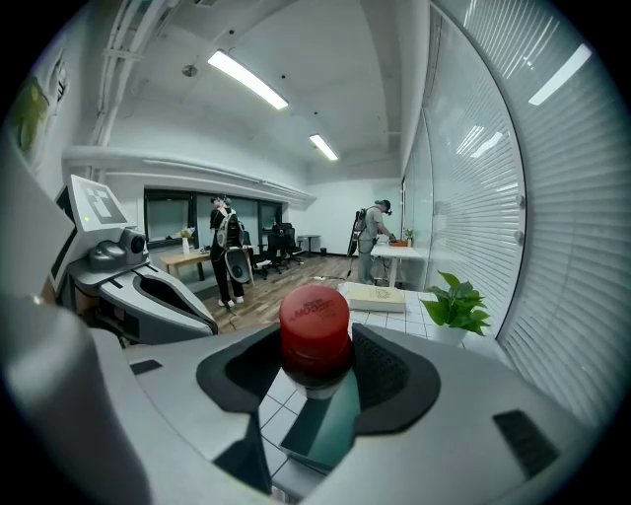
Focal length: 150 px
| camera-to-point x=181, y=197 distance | 212 cm |
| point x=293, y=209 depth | 476 cm |
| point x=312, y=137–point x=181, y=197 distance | 281 cm |
